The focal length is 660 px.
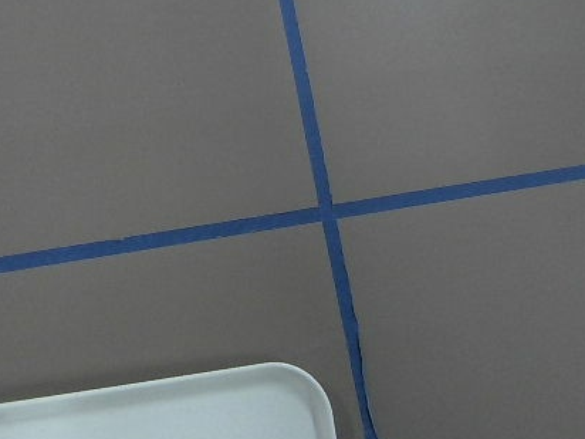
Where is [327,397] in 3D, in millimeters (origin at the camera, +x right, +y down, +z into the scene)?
(21, 106, 401)

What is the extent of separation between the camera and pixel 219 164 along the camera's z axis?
0.43 metres

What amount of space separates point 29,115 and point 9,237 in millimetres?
80

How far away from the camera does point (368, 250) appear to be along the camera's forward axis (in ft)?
1.40

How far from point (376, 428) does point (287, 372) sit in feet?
0.21

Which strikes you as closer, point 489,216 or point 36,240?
point 36,240

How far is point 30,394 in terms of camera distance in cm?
39.0

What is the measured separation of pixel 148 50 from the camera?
441mm

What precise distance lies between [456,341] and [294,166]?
15.2cm

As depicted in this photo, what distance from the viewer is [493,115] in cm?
45.6

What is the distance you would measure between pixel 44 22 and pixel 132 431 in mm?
271

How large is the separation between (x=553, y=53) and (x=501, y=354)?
0.712ft

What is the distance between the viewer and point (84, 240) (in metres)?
0.41

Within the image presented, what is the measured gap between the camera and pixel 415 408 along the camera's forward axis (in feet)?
1.34

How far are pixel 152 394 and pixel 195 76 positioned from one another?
205 mm

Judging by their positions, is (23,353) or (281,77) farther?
(281,77)

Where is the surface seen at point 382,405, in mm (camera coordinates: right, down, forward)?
(55, 113, 408)

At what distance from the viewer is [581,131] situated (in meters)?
0.46

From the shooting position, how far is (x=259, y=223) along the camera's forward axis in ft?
1.39

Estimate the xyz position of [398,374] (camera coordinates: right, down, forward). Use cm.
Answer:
(6.5, 9.5, 41.3)
